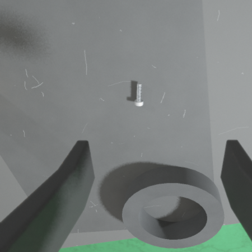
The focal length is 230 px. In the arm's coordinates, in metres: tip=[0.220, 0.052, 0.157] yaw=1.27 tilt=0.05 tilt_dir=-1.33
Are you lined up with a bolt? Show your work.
Bolt: at (138, 99)
Spot straight below the gripper: (162, 78)
Offset right in the picture ≈ -0.021 m
Offset up in the picture ≈ -0.017 m
Picture right, in the arm's axes = (cos(yaw), sin(yaw)) = (cos(1.27), sin(1.27)) = (0.296, 0.955)
Picture up, in the arm's axes = (-sin(yaw), cos(yaw)) = (-0.955, 0.296)
Move = offset right × picture right + offset up × picture up = -0.021 × (0.296, 0.955) + (-0.017) × (-0.955, 0.296) = (0.010, -0.025) m
New position = tip + move = (0.220, 0.052) + (0.010, -0.025) = (0.230, 0.027) m
Length of the move = √(0.010² + (-0.025)²) = 0.027 m
Lined up (within 0.02 m)? 0.027 ≥ 0.02, so no
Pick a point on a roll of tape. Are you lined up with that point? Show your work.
Roll of tape: at (173, 186)
Spot straight below the gripper: (162, 78)
Offset right in the picture ≈ 0.012 m
Offset up in the picture ≈ -0.103 m
Picture right, in the arm's axes = (cos(yaw), sin(yaw)) = (cos(1.27), sin(1.27)) = (0.296, 0.955)
Picture up, in the arm's axes = (-sin(yaw), cos(yaw)) = (-0.955, 0.296)
Move = offset right × picture right + offset up × picture up = 0.012 × (0.296, 0.955) + (-0.103) × (-0.955, 0.296) = (0.102, -0.019) m
New position = tip + move = (0.220, 0.052) + (0.102, -0.019) = (0.322, 0.033) m
Length of the move = √(0.102² + (-0.019)²) = 0.104 m
Lined up (within 0.02 m)? 0.104 ≥ 0.02, so no
